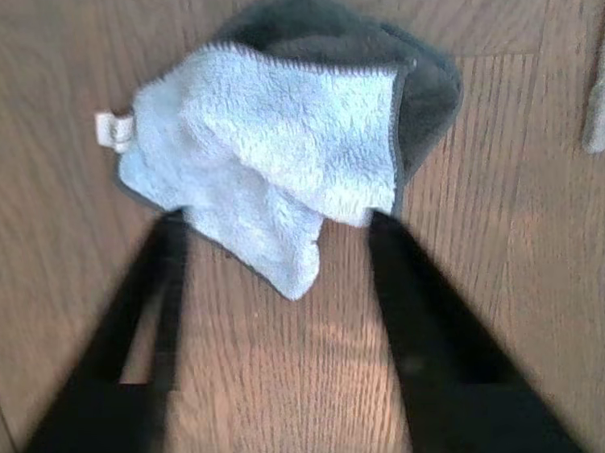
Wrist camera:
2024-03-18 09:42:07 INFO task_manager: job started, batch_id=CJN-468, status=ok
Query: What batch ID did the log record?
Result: CJN-468
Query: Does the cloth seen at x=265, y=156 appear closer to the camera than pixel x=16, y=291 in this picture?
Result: yes
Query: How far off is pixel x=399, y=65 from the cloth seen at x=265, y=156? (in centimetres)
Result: 7.6
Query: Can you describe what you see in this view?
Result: A crumpled, fluffy cloth, light blue on one side and dark grey on the other, lies on a brown wood-grain surface. Two dark, blurry gripper fingers reach in from the bottom, and part of a greyish object shows at the right edge.
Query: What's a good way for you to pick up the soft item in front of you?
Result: Pinch a raised fold of the fabric between your fingers and lift it gently.
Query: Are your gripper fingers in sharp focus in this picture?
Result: No, they look blurry, while the scene beyond them is clearer.
